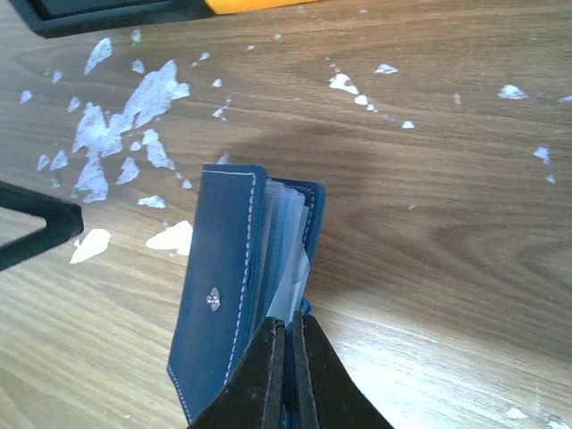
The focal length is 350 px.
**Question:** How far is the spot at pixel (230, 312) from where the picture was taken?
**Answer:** 4.7 inches.

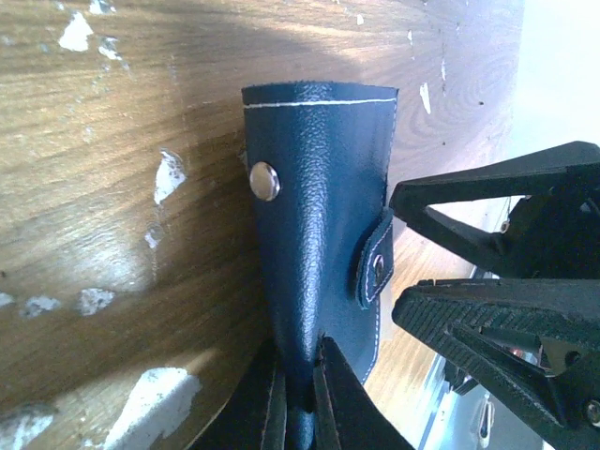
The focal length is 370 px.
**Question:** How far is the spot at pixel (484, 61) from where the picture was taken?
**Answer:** 11.8 inches.

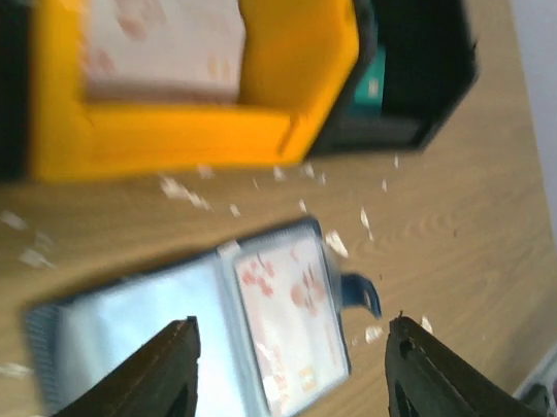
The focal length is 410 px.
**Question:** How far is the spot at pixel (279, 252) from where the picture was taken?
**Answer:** 8.7 inches.

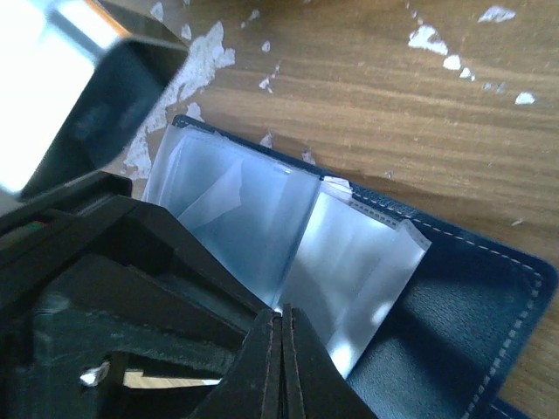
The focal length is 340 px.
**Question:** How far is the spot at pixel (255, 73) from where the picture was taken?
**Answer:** 6.0 inches.

